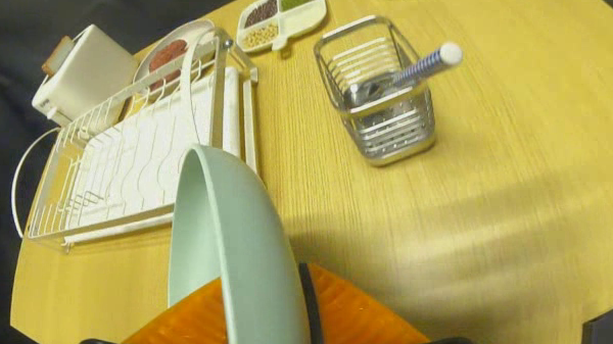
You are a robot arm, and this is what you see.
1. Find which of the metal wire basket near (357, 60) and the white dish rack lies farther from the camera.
the white dish rack
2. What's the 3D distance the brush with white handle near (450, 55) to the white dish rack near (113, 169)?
0.505 meters
